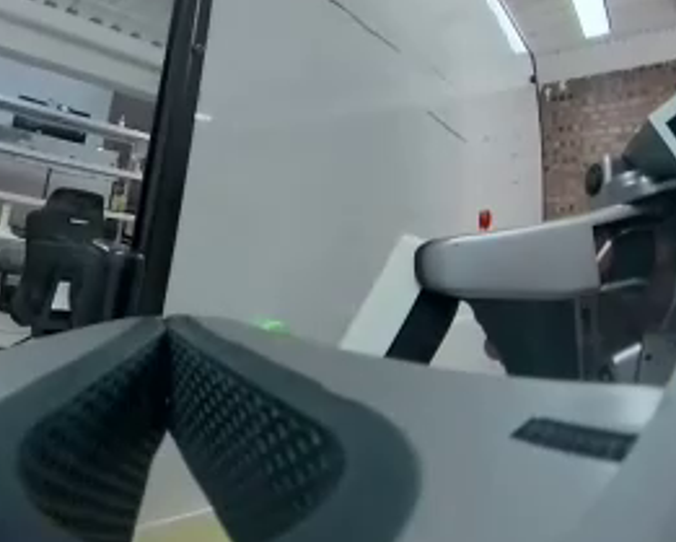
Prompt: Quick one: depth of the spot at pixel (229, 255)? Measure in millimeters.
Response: 251 mm.

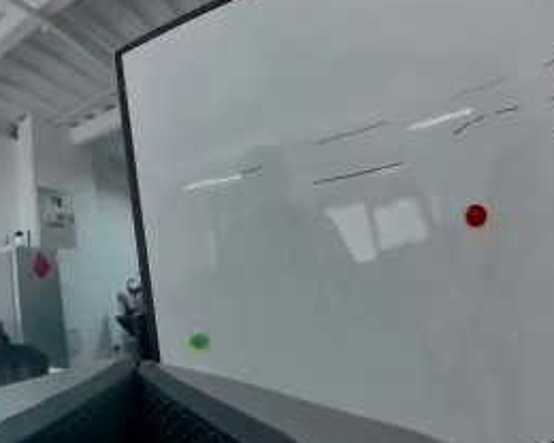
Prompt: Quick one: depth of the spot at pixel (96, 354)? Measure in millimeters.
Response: 2997 mm.

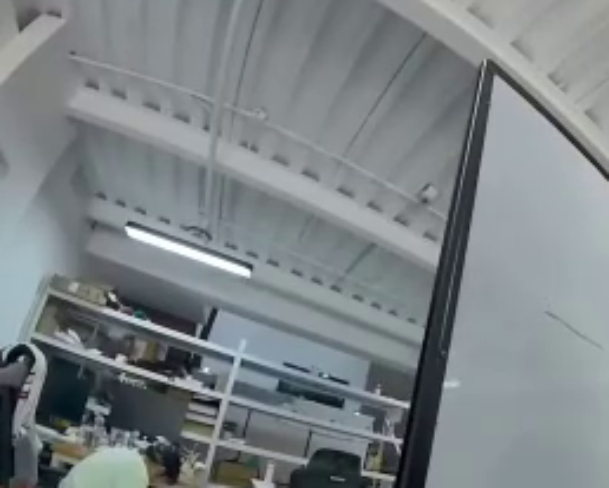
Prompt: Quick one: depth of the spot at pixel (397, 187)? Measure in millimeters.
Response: 2856 mm.

